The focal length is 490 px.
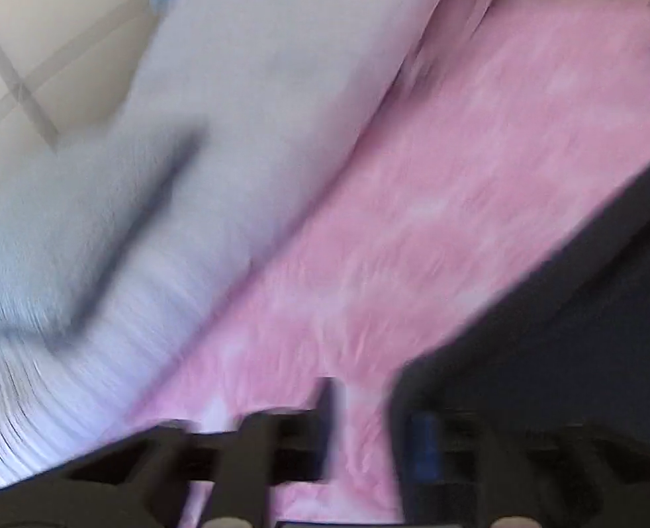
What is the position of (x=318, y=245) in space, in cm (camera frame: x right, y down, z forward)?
(-0.8, -2.2, 60.5)

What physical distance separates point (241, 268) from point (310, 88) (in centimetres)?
25.5

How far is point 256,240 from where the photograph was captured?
1.942 ft

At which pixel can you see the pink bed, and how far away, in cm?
(447, 165), 61.0 cm

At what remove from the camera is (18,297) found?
1.574ft

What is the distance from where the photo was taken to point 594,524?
0.055 meters

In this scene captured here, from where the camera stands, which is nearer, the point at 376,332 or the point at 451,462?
the point at 451,462

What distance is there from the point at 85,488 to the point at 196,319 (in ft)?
1.632

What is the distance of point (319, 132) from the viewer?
618mm

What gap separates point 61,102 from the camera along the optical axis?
1.663 meters

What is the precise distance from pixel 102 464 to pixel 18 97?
1.972m

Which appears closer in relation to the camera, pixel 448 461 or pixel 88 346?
pixel 448 461

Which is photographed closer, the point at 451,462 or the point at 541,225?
the point at 451,462

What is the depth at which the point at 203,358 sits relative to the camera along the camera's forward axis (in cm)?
55.8

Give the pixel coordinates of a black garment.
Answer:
(633, 311)

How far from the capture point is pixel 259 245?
598mm

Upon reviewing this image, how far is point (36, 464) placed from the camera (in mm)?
438

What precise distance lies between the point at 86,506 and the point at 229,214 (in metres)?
0.519

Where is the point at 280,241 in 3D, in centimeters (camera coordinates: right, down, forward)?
(-5.6, -2.9, 62.1)
